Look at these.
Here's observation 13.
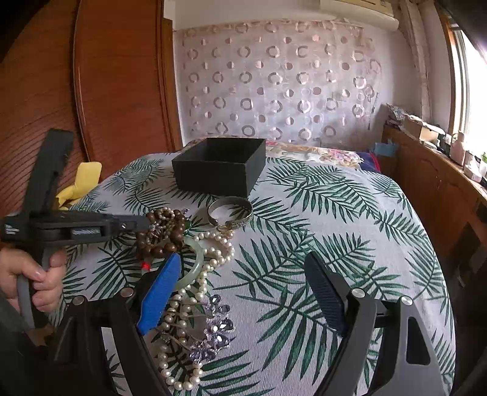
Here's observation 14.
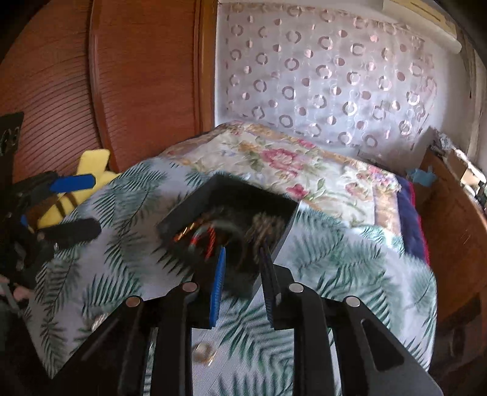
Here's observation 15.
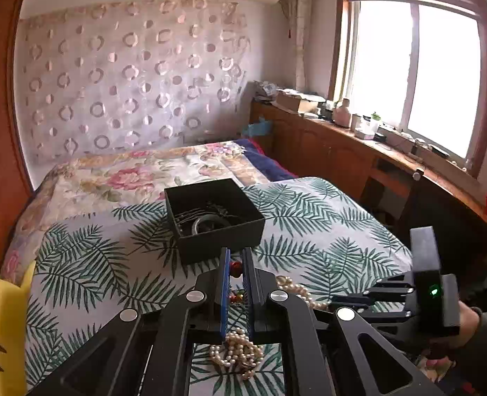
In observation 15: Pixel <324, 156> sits 1.559 meters from the camera.
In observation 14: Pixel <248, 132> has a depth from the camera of 1.233 meters.
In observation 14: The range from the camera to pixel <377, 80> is 1.093 meters.
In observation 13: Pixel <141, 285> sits 0.074 meters from the camera.
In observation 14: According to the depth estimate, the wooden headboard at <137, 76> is 0.668 meters from the camera.
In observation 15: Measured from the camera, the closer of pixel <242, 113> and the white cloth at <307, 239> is the white cloth at <307, 239>.
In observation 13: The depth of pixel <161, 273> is 0.086 meters.
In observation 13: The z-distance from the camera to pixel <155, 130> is 1.176 meters.
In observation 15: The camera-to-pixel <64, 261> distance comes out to 0.244 meters.
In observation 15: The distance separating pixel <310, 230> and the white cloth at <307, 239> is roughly 0.027 meters.
